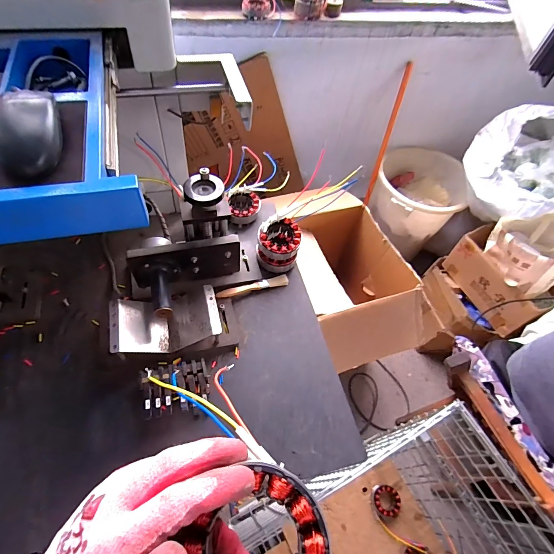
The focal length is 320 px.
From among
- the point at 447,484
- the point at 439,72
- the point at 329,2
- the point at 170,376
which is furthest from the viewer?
the point at 439,72

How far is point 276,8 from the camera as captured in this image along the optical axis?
1.08 m

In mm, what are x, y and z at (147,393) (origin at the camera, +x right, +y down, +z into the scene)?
(-205, 186, 483)

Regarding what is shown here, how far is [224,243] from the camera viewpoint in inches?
22.26

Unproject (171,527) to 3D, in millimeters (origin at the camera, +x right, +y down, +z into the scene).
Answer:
(-54, 128, 152)

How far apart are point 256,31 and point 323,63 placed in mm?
278

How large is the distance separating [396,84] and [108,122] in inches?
49.67

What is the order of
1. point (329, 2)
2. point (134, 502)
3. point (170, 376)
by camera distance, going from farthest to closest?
point (329, 2)
point (170, 376)
point (134, 502)

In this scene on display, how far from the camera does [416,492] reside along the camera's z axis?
3.307 ft

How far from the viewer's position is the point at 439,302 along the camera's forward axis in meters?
1.37

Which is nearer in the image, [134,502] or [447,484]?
[134,502]

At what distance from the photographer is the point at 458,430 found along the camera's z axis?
78.3 cm

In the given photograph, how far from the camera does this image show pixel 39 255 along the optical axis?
0.63 m

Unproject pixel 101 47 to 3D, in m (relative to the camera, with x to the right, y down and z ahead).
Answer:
(-0.219, -0.282, 0.408)

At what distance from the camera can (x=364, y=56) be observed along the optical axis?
123.7 cm

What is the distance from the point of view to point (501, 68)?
132.8 centimetres

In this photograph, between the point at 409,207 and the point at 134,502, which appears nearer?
the point at 134,502

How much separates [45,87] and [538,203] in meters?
1.34

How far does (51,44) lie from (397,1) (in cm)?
124.7

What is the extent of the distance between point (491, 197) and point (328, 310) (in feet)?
2.34

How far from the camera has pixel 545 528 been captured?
2.160 ft

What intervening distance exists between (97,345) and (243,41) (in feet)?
3.42

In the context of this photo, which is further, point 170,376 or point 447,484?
point 447,484
